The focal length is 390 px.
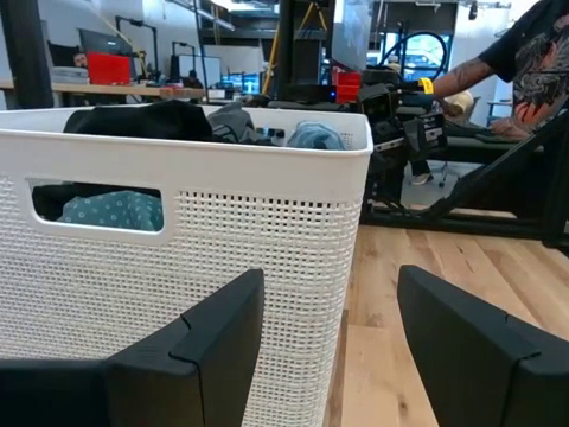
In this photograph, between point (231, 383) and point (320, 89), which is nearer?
point (231, 383)

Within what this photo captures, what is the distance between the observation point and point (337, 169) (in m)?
0.187

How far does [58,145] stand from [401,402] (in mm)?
313

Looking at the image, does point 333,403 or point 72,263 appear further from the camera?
point 333,403

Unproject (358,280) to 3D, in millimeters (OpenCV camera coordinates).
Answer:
(102, 92, 523)

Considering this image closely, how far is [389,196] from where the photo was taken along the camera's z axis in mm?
805

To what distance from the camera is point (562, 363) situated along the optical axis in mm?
53

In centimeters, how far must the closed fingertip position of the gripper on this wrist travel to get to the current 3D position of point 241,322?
4.0

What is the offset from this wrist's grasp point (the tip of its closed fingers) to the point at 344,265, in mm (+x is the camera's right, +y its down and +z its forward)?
(19, 9, 106)

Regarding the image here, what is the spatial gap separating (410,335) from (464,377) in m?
0.025

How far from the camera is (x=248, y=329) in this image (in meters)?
0.082

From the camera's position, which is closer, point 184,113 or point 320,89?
point 184,113

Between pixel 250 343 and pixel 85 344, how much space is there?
0.222 meters

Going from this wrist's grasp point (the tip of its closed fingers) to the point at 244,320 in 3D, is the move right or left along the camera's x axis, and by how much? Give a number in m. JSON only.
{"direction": "left", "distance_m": 0.023}

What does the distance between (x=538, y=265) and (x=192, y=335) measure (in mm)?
685

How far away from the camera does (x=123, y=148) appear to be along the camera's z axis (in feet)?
0.651

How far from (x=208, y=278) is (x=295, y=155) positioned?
0.292 feet

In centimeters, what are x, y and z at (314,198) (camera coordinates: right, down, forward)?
(1.5, -0.8, 19.6)

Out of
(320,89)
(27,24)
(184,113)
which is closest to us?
(184,113)

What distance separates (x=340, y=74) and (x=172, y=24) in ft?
13.705

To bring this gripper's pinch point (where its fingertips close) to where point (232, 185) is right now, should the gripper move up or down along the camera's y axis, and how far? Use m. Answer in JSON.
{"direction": "up", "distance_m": 0.034}

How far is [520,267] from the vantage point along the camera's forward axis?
58.8 centimetres

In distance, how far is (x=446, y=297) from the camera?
0.080 meters

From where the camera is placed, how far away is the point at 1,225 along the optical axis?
0.232 metres

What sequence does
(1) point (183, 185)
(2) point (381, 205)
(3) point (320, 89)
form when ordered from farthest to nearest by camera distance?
(3) point (320, 89) > (2) point (381, 205) > (1) point (183, 185)

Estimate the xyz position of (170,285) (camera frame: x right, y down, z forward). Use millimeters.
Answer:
(-67, 42, 229)

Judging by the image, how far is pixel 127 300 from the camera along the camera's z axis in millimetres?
239
